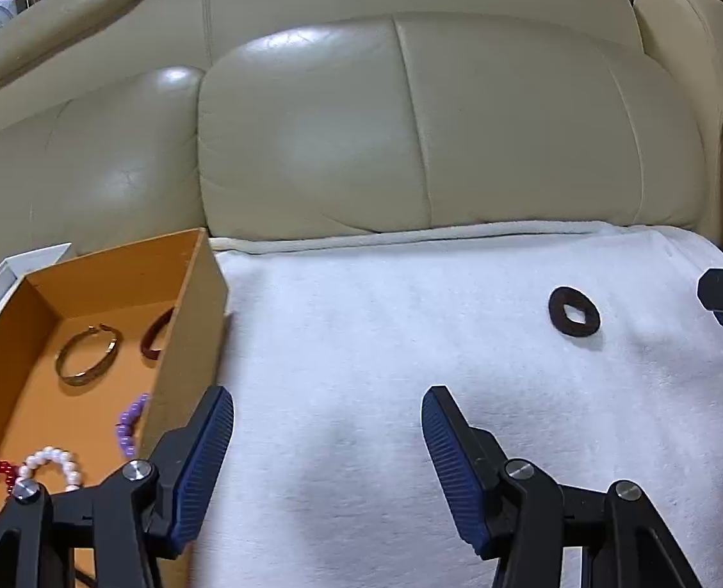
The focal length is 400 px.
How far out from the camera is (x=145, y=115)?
40.3 centimetres

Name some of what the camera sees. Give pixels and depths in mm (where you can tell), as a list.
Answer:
- dark red bangle (153, 332)
- gold bangle (88, 355)
- orange box (24, 417): 212 mm
- dark brown ring-shaped bracelet (573, 310)
- white pearl bracelet (53, 465)
- white blanket (389, 366): 243 mm

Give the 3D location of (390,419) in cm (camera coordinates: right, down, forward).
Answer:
(1.7, 7.0, 21.1)

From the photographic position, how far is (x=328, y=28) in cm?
38.4

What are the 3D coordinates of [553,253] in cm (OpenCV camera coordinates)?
(18.2, -3.8, 33.8)

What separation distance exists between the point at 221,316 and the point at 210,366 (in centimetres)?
4.8

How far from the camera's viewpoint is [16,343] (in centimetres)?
24.0

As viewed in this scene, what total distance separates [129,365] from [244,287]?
0.402ft

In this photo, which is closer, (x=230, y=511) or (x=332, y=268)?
(x=230, y=511)

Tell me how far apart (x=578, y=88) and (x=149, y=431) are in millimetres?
499

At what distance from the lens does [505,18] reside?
384mm

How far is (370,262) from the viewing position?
13.74 inches

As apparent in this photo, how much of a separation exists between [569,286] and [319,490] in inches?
9.80

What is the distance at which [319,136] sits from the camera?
369mm

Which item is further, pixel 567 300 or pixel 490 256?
pixel 490 256

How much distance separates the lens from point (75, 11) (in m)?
0.388

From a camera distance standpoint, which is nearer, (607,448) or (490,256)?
(607,448)

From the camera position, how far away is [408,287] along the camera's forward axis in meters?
0.310
